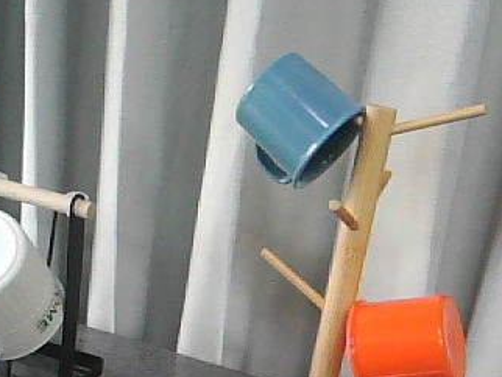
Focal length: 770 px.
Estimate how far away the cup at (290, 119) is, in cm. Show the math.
True span ≈ 7.8 cm
Endpoints: (251, 86), (336, 158)
Span in the image = √((336 − 251)² + (158 − 86)²) = 111 px
Distance from the camera = focal length × true span / span in the image = 770 × 7.8 / 111 = 54.1 cm
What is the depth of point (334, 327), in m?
0.583
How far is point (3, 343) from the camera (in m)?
0.564
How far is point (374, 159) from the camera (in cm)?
53.2
